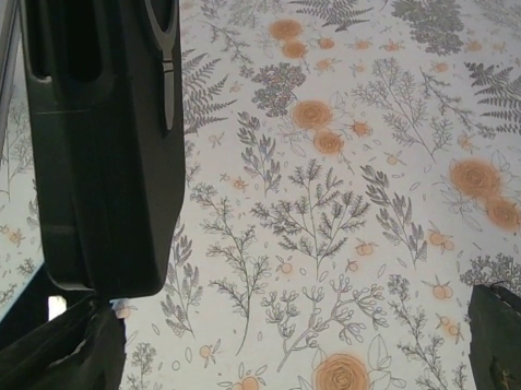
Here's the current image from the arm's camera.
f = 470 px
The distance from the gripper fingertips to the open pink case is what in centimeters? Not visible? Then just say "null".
null
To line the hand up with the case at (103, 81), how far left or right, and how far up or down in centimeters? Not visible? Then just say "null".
3.4 cm to the left and 4.8 cm up
